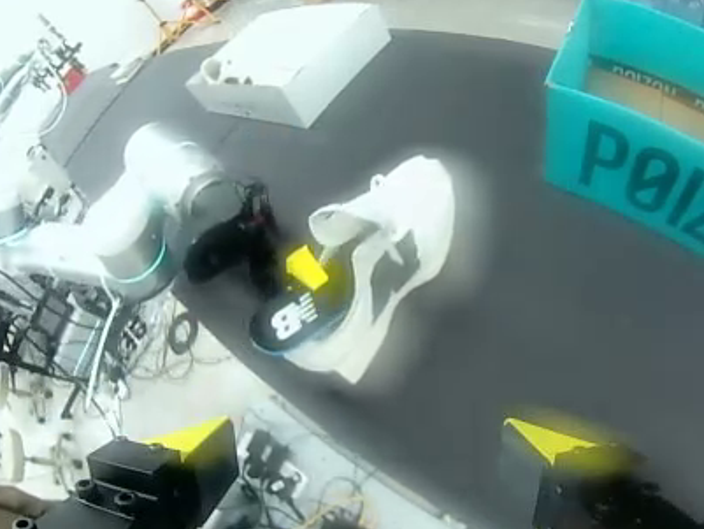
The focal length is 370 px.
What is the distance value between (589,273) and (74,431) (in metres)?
2.65

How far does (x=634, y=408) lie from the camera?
0.28 m

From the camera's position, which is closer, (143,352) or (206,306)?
(206,306)

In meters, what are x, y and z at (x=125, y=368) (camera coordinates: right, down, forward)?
(-1.203, 0.519, 1.638)

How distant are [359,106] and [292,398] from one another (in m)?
0.48

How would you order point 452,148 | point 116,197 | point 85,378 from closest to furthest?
point 116,197
point 452,148
point 85,378

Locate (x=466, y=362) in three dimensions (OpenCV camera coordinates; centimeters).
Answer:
(12.0, 10.3, 36.9)

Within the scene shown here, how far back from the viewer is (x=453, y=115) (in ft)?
1.71

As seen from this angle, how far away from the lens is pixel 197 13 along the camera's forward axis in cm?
383.8

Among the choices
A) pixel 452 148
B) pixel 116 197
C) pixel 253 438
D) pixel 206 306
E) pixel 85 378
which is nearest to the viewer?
pixel 116 197

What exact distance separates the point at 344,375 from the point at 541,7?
2640 mm

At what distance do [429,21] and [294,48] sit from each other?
6.429 feet

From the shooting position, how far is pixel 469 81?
0.55 meters

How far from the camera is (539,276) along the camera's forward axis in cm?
37.6

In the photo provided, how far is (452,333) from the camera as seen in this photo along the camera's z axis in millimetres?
389

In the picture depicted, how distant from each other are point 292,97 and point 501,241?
0.41 meters

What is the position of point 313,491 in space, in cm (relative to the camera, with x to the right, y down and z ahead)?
(-12.5, 67.3, 95.8)

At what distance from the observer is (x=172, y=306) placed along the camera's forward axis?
1676mm

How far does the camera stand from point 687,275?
0.30m

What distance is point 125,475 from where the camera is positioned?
0.07 m

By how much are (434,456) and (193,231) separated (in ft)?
1.11

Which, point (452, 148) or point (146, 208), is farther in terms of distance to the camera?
point (452, 148)

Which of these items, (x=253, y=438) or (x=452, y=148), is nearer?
(x=452, y=148)
